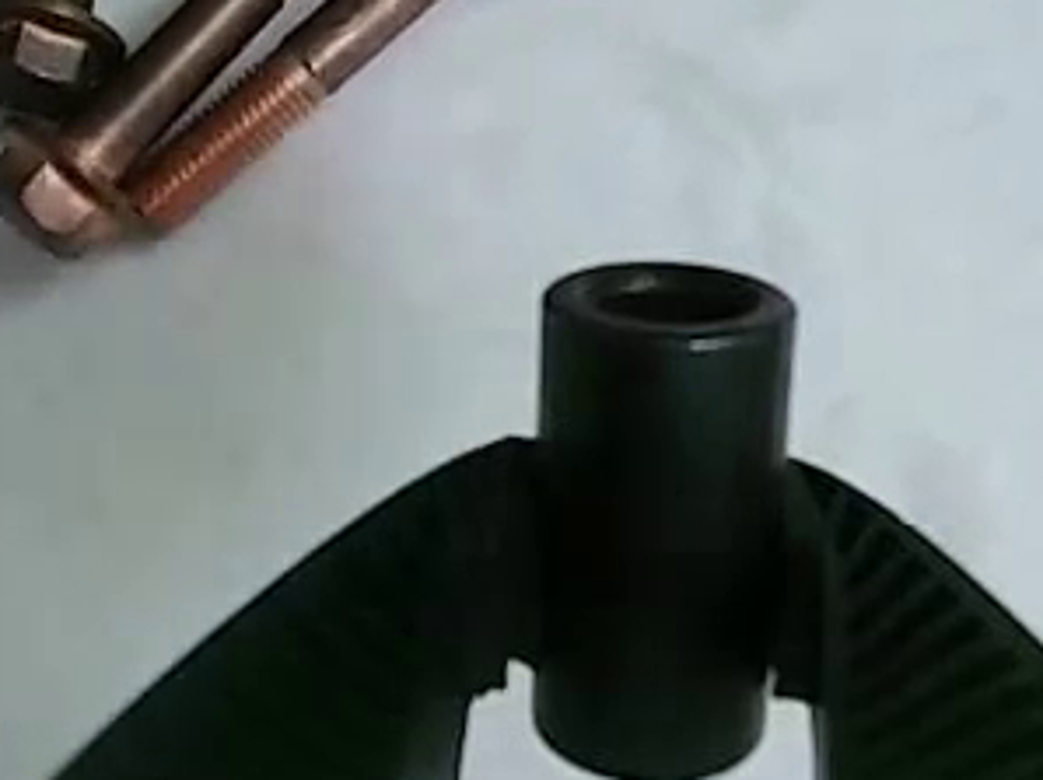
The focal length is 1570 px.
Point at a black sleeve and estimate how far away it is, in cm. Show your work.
Location: (666, 487)
Edges: (545, 517), (789, 531)
Apparent size = sqrt((789 - 545)^2 + (531 - 517)^2) = 244 px
Real size ≈ 2.0 cm
Distance = focal length * real size / apparent size = 1570 * 2.0 / 244 = 12.9 cm
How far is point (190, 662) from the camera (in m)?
0.107
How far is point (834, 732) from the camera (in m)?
0.102
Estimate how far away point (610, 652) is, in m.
0.129
